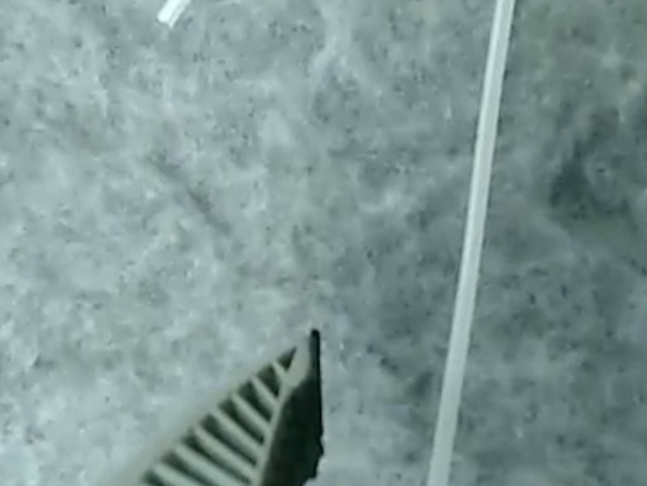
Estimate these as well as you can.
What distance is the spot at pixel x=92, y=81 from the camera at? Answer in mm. 146
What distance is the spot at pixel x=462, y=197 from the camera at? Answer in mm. 132
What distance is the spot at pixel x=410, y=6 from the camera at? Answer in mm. 133
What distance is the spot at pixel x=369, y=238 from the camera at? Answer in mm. 136
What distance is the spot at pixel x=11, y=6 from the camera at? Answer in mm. 149
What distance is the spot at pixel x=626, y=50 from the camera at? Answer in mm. 125
